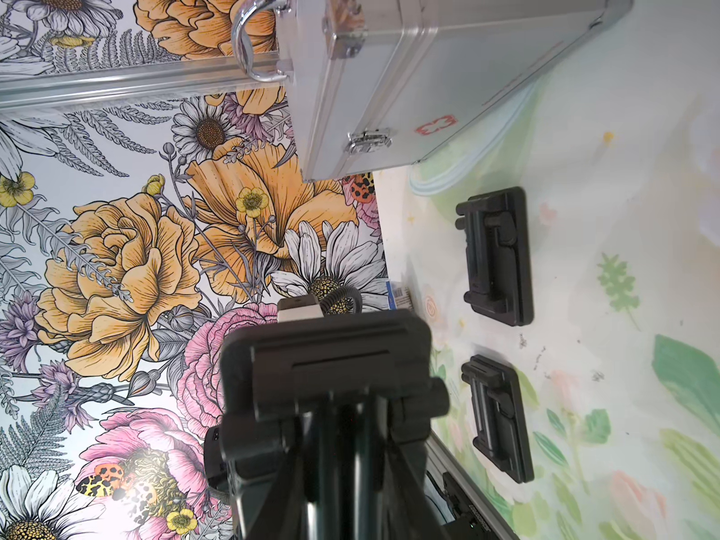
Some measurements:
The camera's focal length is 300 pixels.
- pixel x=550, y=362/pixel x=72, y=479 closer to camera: pixel x=550, y=362
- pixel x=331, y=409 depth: 8.0 centimeters
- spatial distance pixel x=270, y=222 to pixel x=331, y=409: 59.4 centimeters
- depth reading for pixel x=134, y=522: 61.1 centimeters
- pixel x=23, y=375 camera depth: 54.2 centimeters
